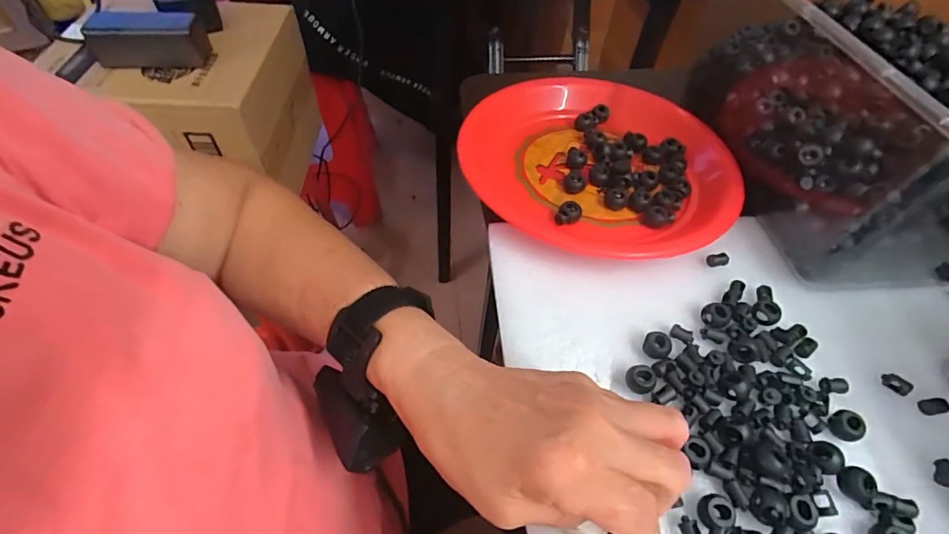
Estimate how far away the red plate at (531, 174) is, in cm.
39.1
